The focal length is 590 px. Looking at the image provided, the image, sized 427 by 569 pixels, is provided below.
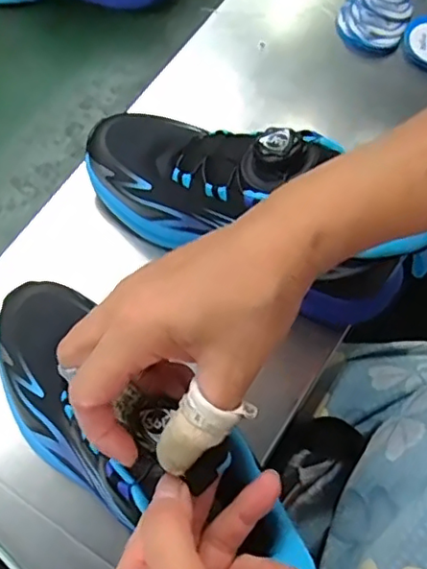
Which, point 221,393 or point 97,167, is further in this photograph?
point 97,167

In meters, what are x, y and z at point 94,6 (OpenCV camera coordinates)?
(-0.109, -0.252, 0.541)

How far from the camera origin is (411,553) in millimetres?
246

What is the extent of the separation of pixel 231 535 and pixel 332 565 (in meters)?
0.087

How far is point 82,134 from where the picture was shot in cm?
49.4

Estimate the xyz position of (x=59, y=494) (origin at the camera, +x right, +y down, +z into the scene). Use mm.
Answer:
(-99, 136, 370)

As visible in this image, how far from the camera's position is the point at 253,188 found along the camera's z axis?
1.161 ft

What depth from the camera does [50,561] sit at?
35.3 cm

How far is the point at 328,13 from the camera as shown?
1.784 feet

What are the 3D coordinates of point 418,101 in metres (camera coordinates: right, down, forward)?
(0.169, -0.152, 0.517)

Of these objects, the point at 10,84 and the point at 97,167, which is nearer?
the point at 97,167

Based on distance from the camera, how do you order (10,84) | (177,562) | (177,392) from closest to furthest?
(177,562), (177,392), (10,84)

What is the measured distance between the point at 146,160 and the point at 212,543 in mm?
245

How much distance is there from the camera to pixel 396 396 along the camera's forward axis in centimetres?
41.7

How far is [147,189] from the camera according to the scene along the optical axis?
398mm

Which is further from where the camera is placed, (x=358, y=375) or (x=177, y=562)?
(x=358, y=375)

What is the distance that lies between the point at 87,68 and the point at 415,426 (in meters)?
0.397

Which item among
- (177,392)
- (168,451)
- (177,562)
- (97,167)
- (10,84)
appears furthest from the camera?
(10,84)

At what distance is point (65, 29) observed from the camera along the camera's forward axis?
0.534 m

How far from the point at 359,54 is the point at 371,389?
29.4cm

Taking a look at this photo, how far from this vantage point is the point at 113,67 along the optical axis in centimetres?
52.2

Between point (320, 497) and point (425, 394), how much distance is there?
126mm

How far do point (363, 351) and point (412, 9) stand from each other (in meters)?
0.315
